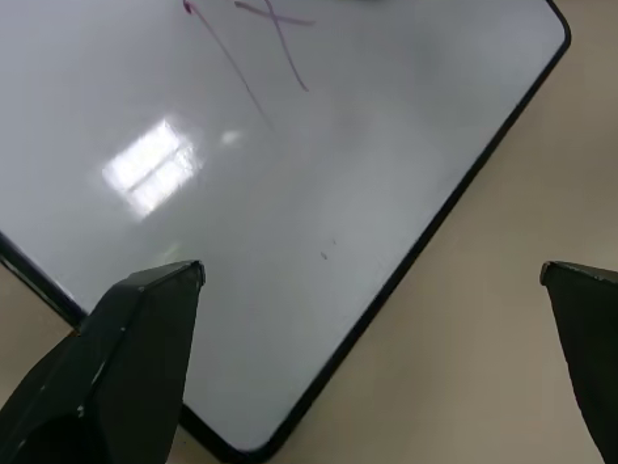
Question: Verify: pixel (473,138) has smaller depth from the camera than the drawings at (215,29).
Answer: No.

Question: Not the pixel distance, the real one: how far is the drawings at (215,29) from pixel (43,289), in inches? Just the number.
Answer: 4.0

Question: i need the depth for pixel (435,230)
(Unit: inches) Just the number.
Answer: 8.2

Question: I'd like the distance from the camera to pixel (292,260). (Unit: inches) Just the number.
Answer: 7.0

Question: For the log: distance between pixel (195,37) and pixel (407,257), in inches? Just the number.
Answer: 4.3

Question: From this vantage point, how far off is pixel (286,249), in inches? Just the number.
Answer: 6.9

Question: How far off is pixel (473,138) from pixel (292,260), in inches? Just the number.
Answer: 4.2

